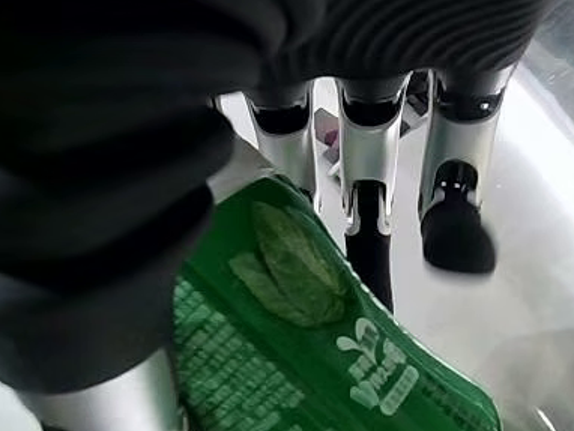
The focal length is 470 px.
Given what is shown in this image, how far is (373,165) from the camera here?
0.171 metres

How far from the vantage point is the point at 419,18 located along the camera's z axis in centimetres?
8.2

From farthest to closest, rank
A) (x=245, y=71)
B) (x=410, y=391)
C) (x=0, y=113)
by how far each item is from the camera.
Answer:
(x=410, y=391)
(x=245, y=71)
(x=0, y=113)

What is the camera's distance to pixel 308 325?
98mm

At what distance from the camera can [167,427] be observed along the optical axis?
96 millimetres

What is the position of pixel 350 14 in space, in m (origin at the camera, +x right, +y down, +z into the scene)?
(0.011, -0.032, 0.080)

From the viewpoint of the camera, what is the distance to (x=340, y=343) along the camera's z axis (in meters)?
0.097

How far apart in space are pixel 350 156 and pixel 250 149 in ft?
0.209

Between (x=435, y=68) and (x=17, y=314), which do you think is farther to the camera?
(x=435, y=68)

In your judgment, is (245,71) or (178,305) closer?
(245,71)

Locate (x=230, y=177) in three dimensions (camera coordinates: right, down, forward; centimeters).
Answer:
(-1.2, -0.8, 10.8)

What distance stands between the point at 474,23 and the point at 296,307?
63 mm

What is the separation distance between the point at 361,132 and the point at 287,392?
3.62 inches

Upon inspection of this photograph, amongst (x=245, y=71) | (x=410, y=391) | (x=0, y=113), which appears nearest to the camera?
(x=0, y=113)

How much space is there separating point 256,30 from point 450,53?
44mm

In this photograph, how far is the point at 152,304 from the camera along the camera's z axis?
0.071m

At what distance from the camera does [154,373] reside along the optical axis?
79mm

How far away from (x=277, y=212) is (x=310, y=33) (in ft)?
0.137

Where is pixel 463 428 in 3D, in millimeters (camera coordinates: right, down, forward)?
(37, 45, 93)

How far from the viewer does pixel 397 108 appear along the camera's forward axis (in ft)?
0.503

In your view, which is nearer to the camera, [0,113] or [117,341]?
[0,113]

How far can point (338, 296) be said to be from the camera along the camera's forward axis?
101mm

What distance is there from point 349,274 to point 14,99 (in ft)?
0.242
